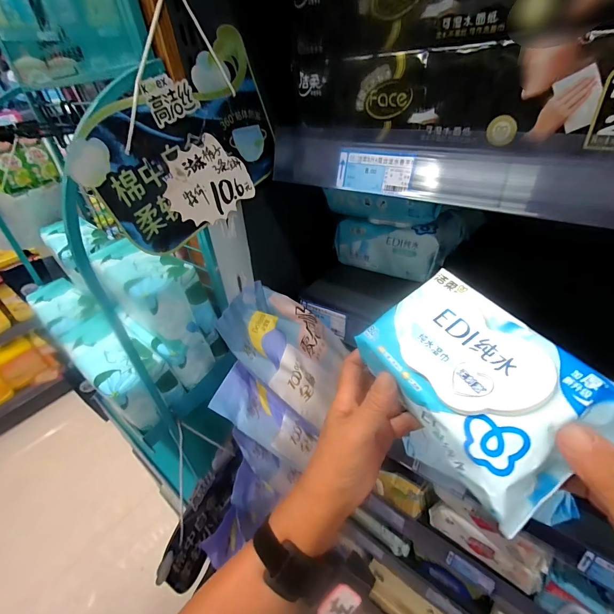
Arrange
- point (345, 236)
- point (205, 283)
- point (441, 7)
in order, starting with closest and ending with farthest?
1. point (441, 7)
2. point (205, 283)
3. point (345, 236)

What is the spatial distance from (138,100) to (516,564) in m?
0.815

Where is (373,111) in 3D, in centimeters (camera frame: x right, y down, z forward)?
(6.5, -19.1, 33.8)

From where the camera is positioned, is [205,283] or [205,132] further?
[205,283]

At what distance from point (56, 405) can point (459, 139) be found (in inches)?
102.87

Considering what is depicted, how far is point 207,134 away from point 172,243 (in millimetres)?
124

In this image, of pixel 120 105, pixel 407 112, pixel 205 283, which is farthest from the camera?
pixel 205 283

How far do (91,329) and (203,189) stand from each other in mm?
342

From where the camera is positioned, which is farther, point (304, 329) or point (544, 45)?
point (304, 329)

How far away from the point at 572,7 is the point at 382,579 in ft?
3.848

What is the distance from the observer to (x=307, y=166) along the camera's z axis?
1.580ft

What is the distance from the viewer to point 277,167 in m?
0.430

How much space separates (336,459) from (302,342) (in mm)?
170

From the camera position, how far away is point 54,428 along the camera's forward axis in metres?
2.206

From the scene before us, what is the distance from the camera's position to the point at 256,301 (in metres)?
0.432

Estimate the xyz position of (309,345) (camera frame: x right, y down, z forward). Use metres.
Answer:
(0.003, 0.049, 0.438)

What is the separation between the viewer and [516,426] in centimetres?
22.0

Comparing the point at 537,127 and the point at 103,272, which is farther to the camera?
the point at 103,272

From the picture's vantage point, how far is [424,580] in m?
0.825

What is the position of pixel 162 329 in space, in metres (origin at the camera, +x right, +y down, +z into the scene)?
(-0.190, 0.029, 0.451)

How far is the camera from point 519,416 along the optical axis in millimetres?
220

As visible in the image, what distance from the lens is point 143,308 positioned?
43.9 centimetres

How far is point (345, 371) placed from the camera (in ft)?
1.122
